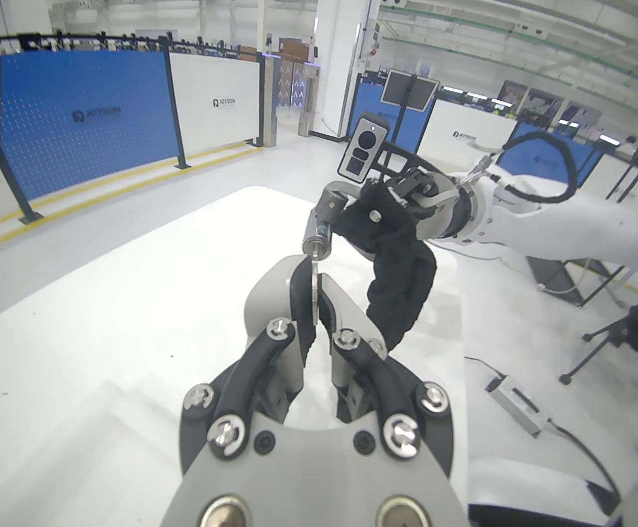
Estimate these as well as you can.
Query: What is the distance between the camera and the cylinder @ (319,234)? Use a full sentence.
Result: The picture puts the cylinder @ (319,234) at a depth of 0.137 meters.
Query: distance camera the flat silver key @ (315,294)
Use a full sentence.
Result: The distance between the lens and the flat silver key @ (315,294) is 0.118 meters.
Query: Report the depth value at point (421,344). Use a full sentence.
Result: The camera depth at point (421,344) is 0.346 meters.
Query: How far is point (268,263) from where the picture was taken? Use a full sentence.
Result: The range from the camera to point (268,263) is 0.435 meters.
